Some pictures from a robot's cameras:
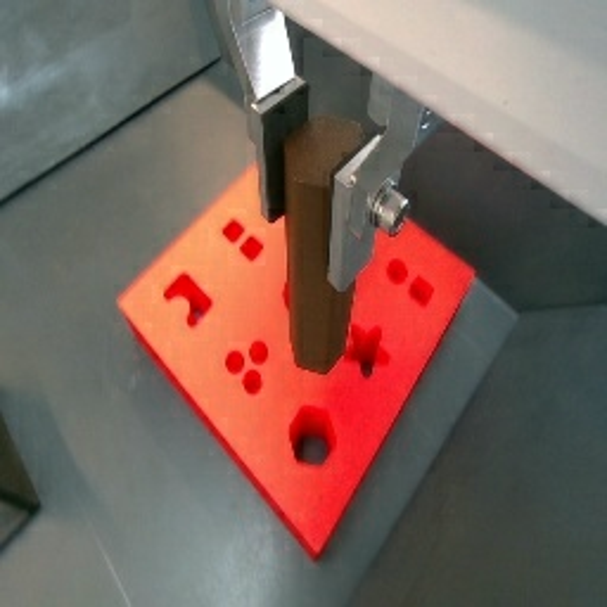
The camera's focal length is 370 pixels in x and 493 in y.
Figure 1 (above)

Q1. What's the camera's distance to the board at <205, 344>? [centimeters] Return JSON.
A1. {"answer_cm": 30.8}

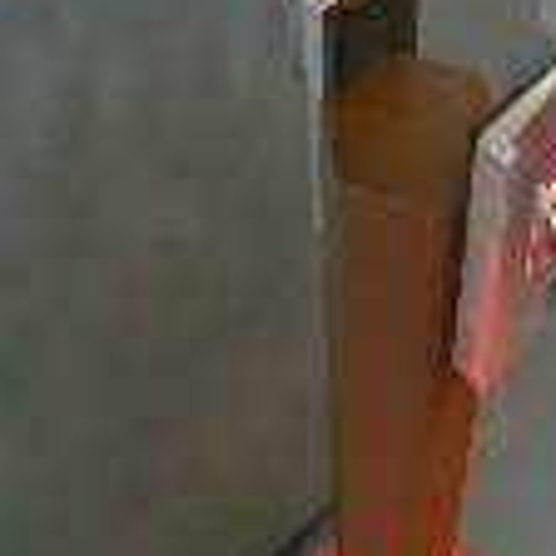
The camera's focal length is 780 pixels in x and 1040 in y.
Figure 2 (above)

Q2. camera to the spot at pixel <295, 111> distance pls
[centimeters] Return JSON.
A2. {"answer_cm": 36.5}

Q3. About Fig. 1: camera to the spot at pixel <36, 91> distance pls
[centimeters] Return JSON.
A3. {"answer_cm": 45.2}

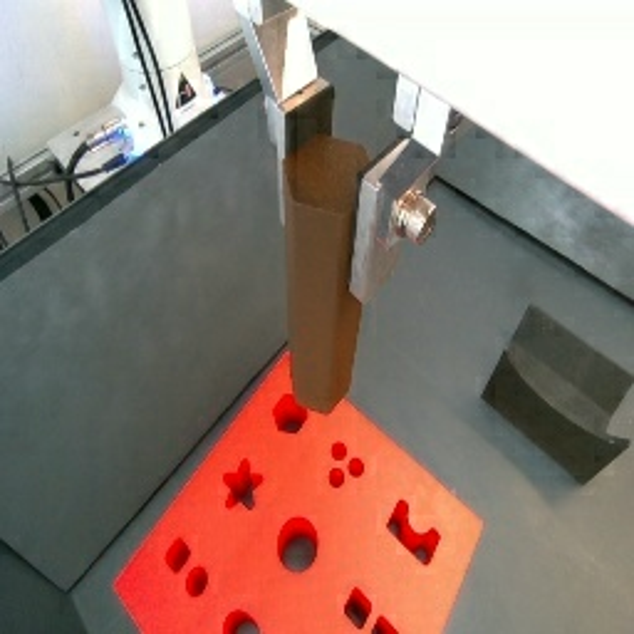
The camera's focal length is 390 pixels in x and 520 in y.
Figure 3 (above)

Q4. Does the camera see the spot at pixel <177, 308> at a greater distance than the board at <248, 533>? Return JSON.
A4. {"answer": true}

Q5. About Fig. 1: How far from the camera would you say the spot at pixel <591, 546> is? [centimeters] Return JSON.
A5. {"answer_cm": 20.6}

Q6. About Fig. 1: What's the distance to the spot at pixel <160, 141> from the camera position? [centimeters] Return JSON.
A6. {"answer_cm": 48.9}

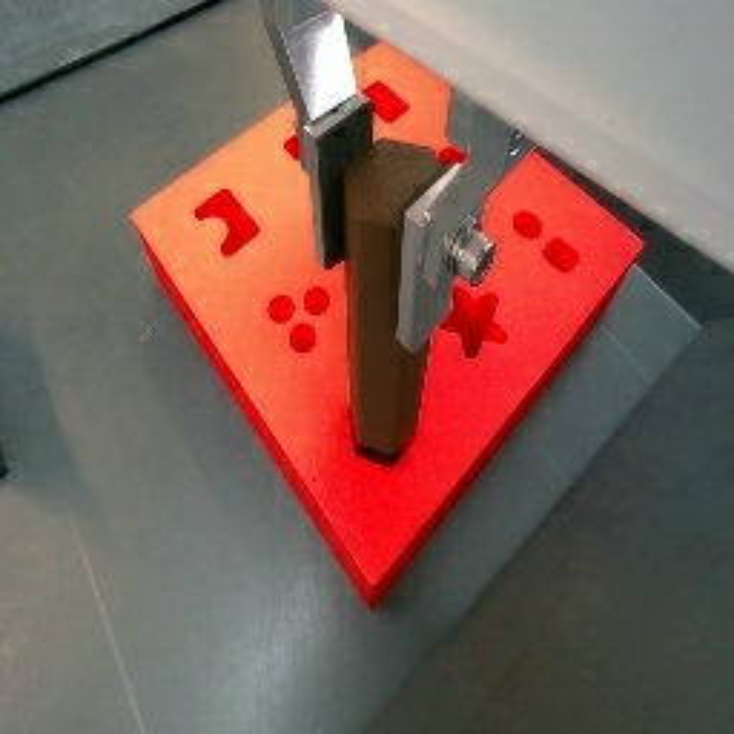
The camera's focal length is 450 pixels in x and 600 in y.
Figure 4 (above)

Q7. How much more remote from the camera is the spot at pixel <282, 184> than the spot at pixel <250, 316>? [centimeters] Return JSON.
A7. {"answer_cm": 4.2}

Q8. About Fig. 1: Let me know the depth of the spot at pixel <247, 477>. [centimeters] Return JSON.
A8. {"answer_cm": 30.7}

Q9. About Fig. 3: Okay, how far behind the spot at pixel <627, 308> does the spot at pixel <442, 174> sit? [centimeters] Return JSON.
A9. {"answer_cm": 11.6}

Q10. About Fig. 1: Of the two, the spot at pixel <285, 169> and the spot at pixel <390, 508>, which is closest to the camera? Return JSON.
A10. {"answer": "spot at pixel <285, 169>"}

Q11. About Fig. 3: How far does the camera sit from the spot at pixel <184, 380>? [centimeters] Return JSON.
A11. {"answer_cm": 42.4}

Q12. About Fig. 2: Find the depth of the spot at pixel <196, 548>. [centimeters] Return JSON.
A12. {"answer_cm": 32.9}

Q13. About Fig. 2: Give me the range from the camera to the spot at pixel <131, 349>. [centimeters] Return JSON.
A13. {"answer_cm": 32.5}

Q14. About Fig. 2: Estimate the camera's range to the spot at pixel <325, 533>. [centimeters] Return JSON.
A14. {"answer_cm": 35.5}

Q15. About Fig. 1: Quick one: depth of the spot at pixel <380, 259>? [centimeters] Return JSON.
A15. {"answer_cm": 34.4}

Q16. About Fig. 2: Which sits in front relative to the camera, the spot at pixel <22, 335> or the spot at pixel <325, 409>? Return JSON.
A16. {"answer": "spot at pixel <22, 335>"}

